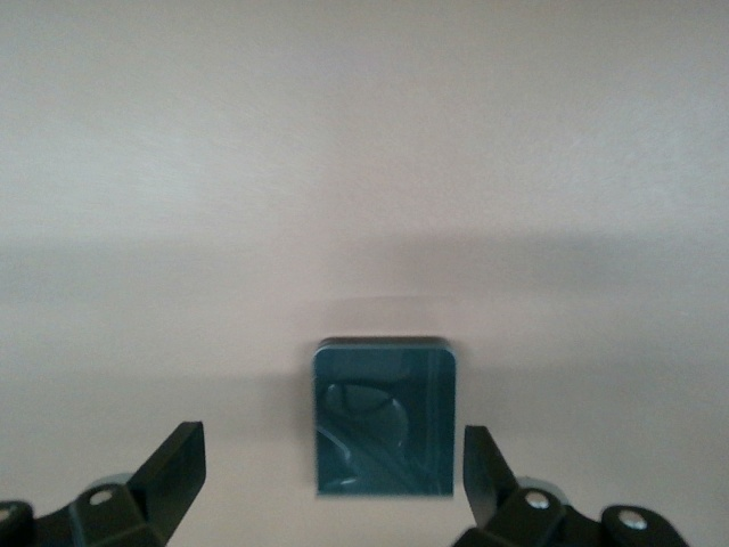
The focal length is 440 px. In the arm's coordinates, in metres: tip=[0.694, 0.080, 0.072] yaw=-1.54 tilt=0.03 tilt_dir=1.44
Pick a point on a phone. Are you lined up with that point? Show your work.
Phone: pixel (386, 416)
Where the gripper would land: (349, 377)
Error right in the image ≈ 0.019 m
Error up in the image ≈ -0.022 m
Image right, in the arm's axes = (cos(yaw), sin(yaw)) = (cos(-1.54), sin(-1.54)) = (0.031, -1.000)
Image up, in the arm's axes = (-sin(yaw), cos(yaw)) = (1.000, 0.031)
Move = error right × image right + error up × image up = 0.019 × (0.031, -1.000) + (-0.022) × (1.000, 0.031) = (-0.021, -0.020) m
Target = tip + move = (0.694, 0.080) + (-0.021, -0.020) = (0.673, 0.060) m
Length of the move = √((-0.021)² + (-0.020)²) = 0.029 m
Lined up (within 0.02 m)? 0.029 ≥ 0.02, so no
